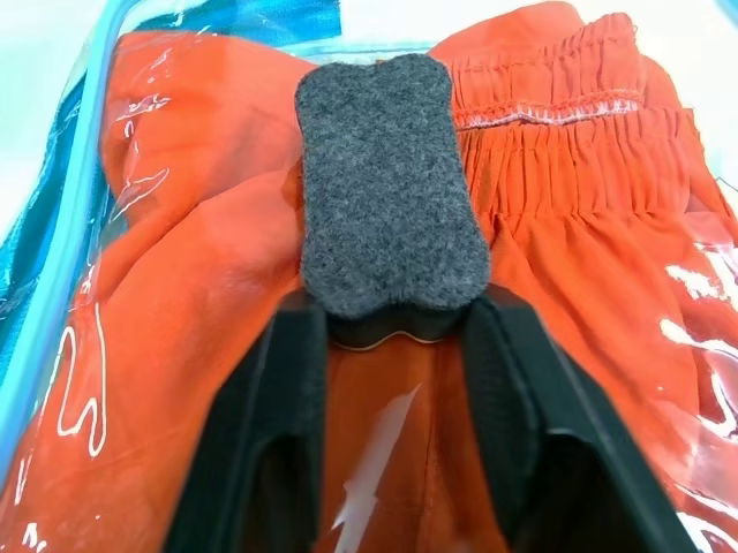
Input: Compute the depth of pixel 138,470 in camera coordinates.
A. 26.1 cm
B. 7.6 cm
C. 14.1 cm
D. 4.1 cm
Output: B.
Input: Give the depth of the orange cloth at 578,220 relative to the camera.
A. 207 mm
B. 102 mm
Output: B.
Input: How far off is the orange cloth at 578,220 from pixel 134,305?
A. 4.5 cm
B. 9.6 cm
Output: B.
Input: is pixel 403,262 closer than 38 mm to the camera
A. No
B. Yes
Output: A.
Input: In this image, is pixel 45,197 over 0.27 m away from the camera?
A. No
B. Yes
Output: A.
